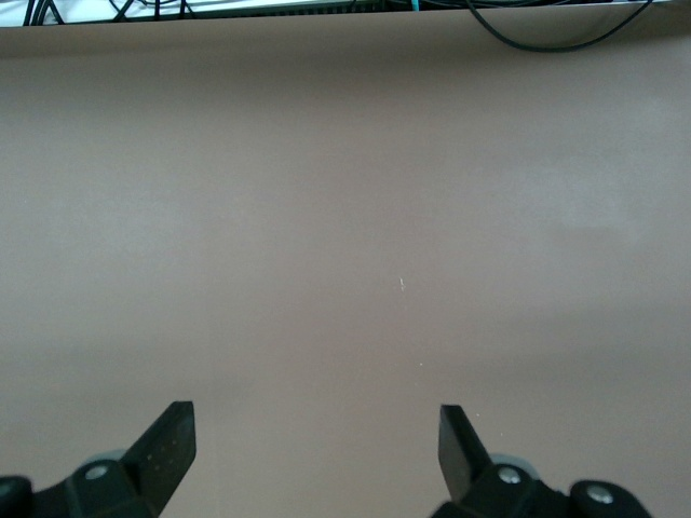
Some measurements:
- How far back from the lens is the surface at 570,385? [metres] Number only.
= 0.552
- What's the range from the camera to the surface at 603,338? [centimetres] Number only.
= 55.2
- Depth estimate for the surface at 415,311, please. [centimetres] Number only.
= 55.1
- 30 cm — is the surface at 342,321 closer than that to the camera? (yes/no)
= No
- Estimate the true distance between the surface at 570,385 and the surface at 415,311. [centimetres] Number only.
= 23.1
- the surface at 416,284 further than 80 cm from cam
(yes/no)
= No
